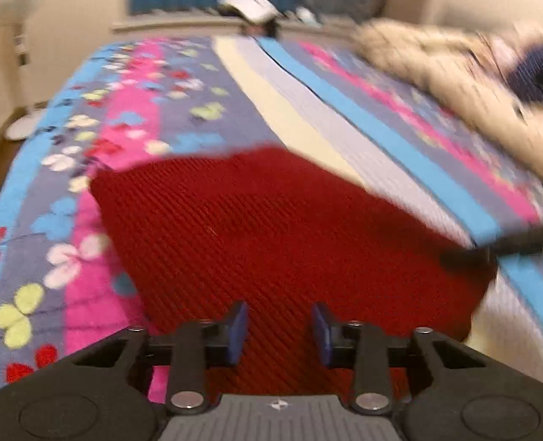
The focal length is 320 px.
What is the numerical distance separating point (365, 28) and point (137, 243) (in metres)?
1.52

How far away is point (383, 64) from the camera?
1.22m

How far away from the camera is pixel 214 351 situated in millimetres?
95

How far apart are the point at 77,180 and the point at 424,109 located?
98.6cm

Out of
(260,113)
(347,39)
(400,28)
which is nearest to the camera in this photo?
(260,113)

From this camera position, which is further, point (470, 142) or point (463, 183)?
point (470, 142)

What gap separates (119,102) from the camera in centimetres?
60.4

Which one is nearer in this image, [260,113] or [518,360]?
[518,360]

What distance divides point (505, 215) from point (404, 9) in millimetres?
2232

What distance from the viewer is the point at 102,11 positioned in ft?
4.47

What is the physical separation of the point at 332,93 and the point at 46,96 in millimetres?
1815

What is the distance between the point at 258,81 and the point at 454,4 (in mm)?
1809

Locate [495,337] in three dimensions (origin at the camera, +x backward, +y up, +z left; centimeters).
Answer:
(-26.4, -12.7, -24.6)

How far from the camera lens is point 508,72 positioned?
95.5 centimetres

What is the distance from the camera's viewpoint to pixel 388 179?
0.48 m

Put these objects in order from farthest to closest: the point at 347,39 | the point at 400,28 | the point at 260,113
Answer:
the point at 347,39
the point at 400,28
the point at 260,113

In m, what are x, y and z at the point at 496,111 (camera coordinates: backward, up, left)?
(-0.766, 0.356, -0.708)

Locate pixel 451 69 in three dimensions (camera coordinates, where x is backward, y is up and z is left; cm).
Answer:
(-92.8, 56.9, -65.7)

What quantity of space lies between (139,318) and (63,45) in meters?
1.98

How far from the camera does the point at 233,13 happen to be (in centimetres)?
174.4

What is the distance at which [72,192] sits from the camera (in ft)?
1.17

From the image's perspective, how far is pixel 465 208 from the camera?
1.473 feet

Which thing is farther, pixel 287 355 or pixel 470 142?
pixel 470 142
